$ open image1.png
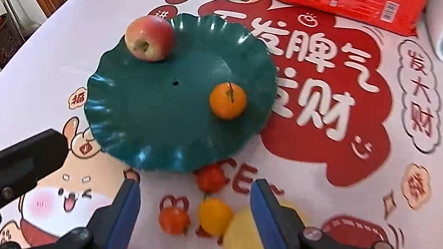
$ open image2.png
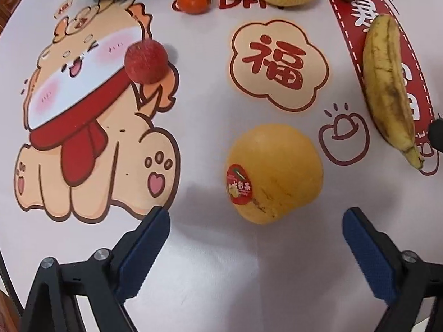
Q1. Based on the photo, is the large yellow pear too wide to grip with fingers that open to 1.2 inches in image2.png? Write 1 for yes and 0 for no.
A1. 1

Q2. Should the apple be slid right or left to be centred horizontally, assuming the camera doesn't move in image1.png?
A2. Right.

